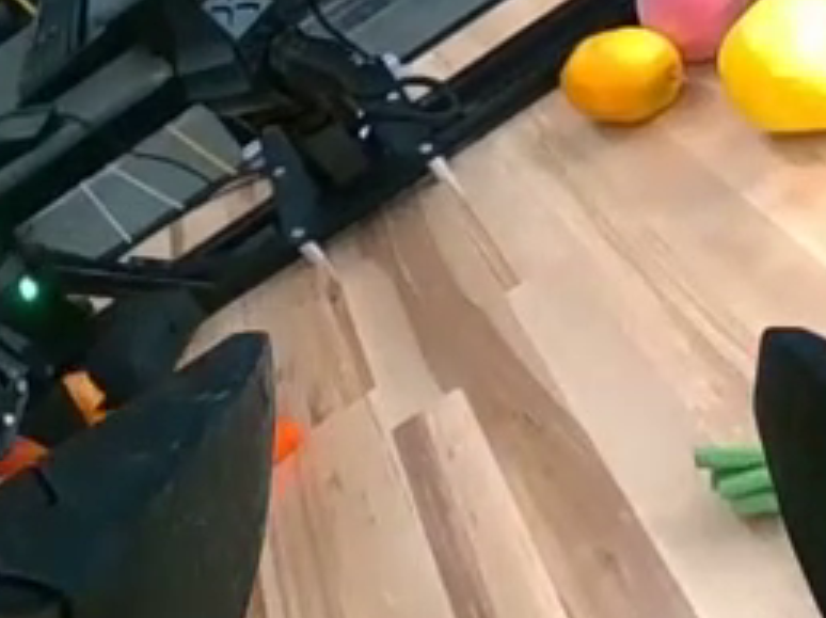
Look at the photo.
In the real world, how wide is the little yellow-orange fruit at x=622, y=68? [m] Around 0.075 m.
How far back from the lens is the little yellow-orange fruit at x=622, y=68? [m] Around 0.632 m.
